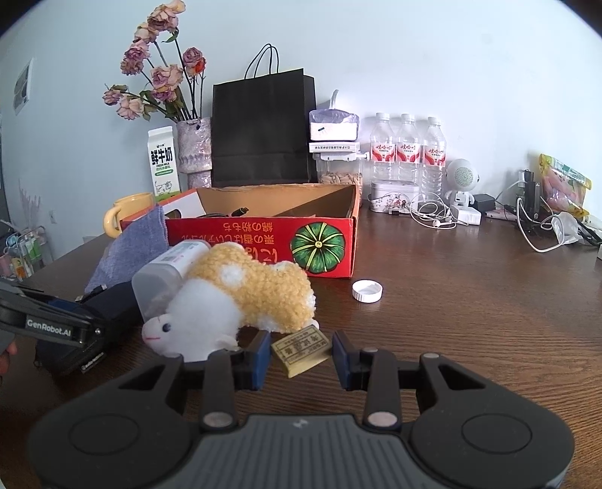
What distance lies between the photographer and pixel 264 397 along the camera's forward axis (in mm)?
174

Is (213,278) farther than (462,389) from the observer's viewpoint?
Yes

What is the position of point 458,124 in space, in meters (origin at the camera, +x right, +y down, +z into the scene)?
(0.390, -0.367, 0.550)

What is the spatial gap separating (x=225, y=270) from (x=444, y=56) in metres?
0.729

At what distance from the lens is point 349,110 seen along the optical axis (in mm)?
613

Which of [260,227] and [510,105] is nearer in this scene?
[260,227]

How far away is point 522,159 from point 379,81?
1.417 feet

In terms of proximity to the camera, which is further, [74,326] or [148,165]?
[148,165]

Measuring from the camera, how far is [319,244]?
0.298m

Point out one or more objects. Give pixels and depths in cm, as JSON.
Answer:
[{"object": "small tan labelled block", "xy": [301, 348], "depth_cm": 14.1}]

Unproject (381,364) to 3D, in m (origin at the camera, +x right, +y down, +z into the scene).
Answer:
(0.026, 0.030, 0.085)

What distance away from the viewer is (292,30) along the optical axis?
0.537 metres

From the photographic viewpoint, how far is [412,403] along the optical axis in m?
0.151

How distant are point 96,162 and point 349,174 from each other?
1.066 metres

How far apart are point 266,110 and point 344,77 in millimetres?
221

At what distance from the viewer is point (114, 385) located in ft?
0.202

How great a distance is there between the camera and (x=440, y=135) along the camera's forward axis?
54.9cm

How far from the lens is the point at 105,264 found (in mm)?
319
